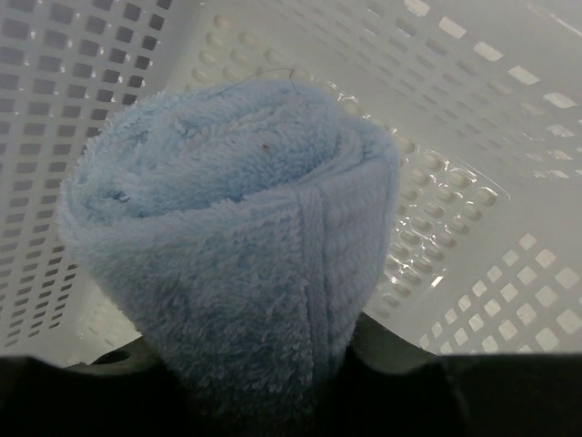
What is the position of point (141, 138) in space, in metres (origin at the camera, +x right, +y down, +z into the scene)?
(-0.036, -0.019, 0.082)

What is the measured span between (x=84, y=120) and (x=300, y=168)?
15.8 centimetres

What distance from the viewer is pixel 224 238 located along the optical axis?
6.5 cm

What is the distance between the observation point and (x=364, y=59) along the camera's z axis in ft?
0.531

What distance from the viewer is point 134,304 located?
0.227ft

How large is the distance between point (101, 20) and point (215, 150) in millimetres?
128

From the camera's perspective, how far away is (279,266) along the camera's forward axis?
0.067 meters

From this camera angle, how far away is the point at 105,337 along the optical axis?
27.3 centimetres

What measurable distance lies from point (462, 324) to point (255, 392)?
5.50 inches

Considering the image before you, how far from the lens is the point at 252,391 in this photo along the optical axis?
73 mm

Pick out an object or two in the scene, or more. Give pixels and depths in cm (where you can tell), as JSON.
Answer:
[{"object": "white plastic mesh basket", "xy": [509, 137]}, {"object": "rolled light blue terry towel", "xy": [227, 237], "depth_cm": 6.5}]

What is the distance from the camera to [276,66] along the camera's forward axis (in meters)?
0.179

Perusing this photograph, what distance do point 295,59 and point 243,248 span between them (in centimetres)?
14.0

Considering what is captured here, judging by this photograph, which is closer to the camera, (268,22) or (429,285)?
(268,22)

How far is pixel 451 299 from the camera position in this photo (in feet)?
0.619

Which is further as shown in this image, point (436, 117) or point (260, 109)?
point (436, 117)

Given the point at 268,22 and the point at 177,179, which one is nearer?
the point at 177,179

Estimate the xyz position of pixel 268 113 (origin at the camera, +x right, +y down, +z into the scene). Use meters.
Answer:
(-0.006, -0.024, 0.078)
